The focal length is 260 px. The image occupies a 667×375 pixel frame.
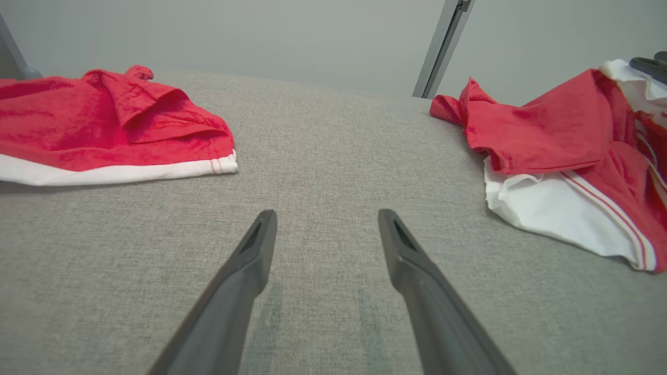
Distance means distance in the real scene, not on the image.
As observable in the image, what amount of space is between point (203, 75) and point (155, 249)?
0.284 metres

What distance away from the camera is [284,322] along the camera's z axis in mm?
126

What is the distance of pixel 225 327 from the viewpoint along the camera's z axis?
0.064m

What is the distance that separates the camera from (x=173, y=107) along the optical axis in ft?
0.720

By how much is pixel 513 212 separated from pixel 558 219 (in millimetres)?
45

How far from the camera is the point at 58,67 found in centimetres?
56.6

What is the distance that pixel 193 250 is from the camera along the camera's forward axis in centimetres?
14.3

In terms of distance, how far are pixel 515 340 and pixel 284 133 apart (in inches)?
9.00

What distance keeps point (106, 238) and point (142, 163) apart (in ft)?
0.193

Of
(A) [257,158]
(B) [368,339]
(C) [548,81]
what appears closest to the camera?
(B) [368,339]

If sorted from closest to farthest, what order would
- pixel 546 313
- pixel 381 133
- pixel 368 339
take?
1. pixel 368 339
2. pixel 546 313
3. pixel 381 133

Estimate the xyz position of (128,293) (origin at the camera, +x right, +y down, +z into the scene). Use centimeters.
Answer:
(-10.3, 4.7, 12.3)

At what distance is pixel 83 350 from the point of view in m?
0.106

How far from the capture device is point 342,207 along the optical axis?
180 millimetres

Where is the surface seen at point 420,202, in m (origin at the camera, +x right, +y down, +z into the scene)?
(0.067, 0.002, 0.196)

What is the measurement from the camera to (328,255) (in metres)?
0.153

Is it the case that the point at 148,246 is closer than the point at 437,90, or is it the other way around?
the point at 148,246

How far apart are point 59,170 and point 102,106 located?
5.7 cm

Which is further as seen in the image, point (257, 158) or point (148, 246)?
point (257, 158)

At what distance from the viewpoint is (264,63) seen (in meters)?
0.600

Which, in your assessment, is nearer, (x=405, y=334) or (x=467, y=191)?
(x=405, y=334)

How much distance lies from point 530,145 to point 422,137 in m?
0.102

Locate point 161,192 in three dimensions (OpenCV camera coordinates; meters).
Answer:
(-0.116, -0.004, 0.167)
